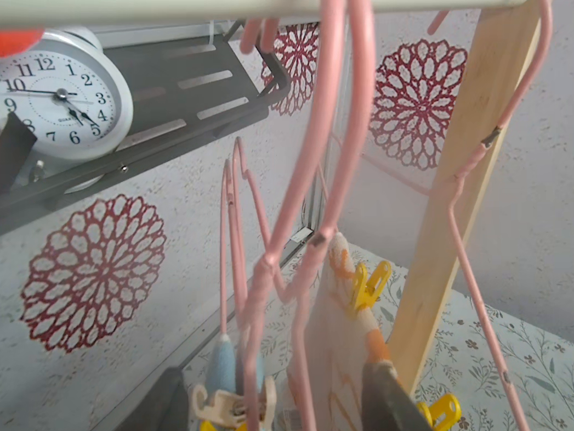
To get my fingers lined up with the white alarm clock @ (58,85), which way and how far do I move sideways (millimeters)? Left 136 millimeters.
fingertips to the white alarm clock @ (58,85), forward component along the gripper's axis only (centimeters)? 16.0 centimeters.
